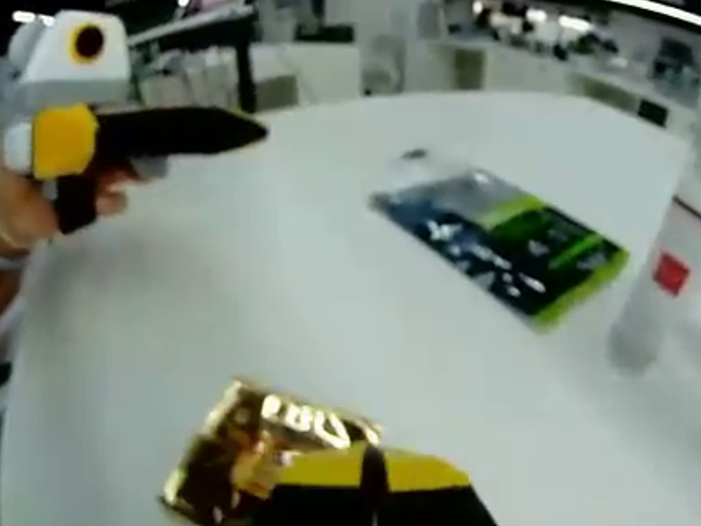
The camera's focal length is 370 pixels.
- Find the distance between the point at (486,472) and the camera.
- 0.11 m
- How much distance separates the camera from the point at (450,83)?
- 3.00 m
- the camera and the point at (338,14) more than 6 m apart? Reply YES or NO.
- NO
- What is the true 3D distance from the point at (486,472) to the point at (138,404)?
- 0.15 m
